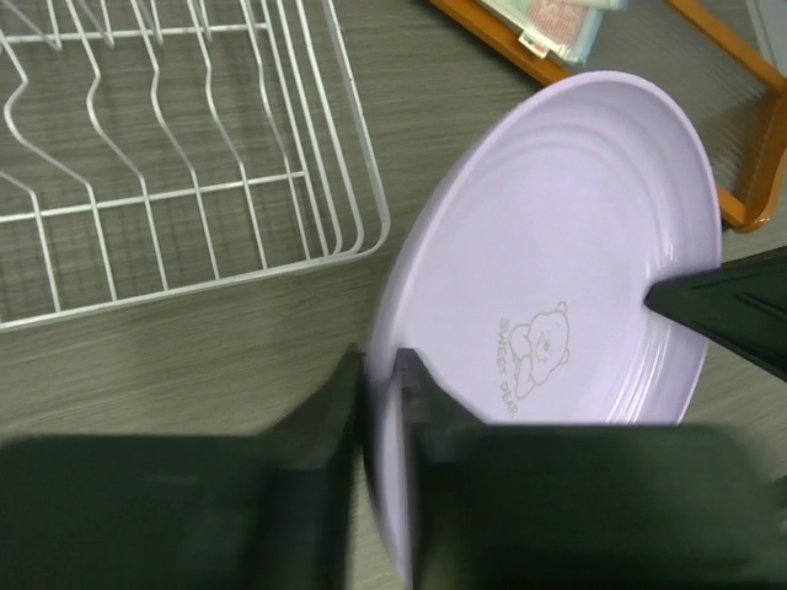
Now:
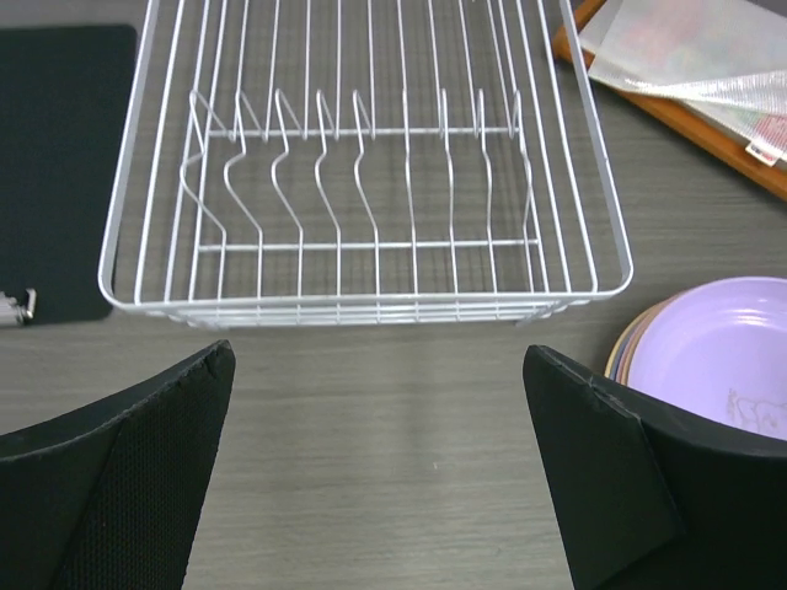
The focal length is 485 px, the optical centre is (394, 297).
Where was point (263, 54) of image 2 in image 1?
out of view
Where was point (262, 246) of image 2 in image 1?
out of view
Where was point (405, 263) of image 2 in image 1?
[147, 219]
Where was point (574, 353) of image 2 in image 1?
[362, 292]
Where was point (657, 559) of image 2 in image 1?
on the gripper
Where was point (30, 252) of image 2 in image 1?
out of view
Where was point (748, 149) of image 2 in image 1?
[521, 39]
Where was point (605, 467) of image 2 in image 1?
on the gripper
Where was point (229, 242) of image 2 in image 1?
out of view
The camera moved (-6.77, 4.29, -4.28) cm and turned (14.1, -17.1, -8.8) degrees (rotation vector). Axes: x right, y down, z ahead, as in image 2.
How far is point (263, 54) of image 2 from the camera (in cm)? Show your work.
In image 1: out of view, so can't triangulate
Depth ≈ 46.5 cm
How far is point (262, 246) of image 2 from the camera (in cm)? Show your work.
In image 1: out of view, so can't triangulate
Depth ≈ 39.6 cm
